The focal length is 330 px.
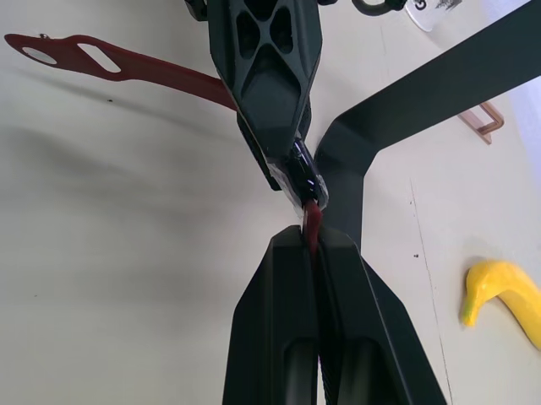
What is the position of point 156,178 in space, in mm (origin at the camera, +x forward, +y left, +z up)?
(171, 58, 11)

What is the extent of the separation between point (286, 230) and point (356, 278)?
0.077 ft

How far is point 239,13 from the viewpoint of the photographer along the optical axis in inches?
3.19

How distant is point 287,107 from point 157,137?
0.378ft

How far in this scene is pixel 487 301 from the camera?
339mm

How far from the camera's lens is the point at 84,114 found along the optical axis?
16.0 centimetres

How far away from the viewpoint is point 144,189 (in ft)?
0.545

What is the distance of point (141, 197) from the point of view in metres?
0.164

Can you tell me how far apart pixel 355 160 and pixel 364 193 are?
0.094 feet

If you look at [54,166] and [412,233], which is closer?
[54,166]

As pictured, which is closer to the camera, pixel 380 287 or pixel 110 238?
pixel 380 287

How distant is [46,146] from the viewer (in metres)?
0.147

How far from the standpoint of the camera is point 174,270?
0.162 m

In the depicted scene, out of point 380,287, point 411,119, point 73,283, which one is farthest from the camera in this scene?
point 411,119

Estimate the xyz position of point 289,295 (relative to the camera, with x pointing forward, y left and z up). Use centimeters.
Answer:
(6.3, -0.4, -1.8)

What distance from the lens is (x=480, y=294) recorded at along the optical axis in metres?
0.307

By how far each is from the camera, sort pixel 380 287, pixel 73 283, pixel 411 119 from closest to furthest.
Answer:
pixel 380 287
pixel 73 283
pixel 411 119

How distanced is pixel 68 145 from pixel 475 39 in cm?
21.6

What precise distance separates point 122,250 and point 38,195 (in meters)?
0.042

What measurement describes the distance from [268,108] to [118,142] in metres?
0.112

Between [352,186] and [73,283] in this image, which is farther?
[352,186]

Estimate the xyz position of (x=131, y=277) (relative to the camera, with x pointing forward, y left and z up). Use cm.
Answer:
(15.1, 6.3, -3.5)

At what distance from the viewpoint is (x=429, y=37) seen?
45.0cm
